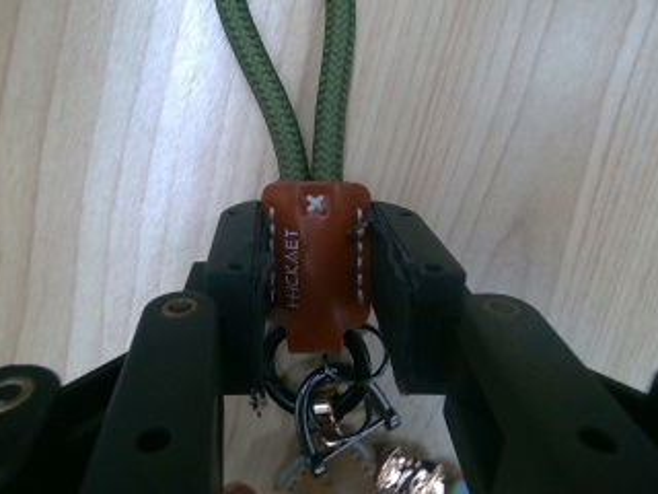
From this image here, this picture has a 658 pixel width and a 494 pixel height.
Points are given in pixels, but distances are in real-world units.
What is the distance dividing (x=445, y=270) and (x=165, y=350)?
4.7cm

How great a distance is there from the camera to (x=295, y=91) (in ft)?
0.345

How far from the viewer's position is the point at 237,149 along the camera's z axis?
0.107 meters

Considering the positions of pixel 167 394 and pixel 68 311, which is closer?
pixel 167 394

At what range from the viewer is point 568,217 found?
4.68 inches

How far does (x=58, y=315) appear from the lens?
106mm

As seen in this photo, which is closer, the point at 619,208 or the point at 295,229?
the point at 295,229

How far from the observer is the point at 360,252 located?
94 mm

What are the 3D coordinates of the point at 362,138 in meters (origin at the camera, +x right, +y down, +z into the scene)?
(0.008, -0.026, 0.111)

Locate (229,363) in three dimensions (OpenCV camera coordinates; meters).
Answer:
(-0.018, 0.021, 0.081)

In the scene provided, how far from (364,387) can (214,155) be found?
0.064 metres

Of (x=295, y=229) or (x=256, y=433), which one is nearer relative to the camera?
(x=295, y=229)

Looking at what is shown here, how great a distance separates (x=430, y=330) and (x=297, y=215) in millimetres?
34

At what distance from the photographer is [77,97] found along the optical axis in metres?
0.101

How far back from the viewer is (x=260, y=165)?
107 millimetres

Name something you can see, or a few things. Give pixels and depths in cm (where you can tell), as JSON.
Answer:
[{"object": "metal shackle", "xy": [346, 422]}, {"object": "light wooden table", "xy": [17, 155], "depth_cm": 10.1}, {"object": "doubled olive-green cord", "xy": [334, 91]}]

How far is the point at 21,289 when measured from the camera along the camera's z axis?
10.4cm

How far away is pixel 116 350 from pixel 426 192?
8.8 cm
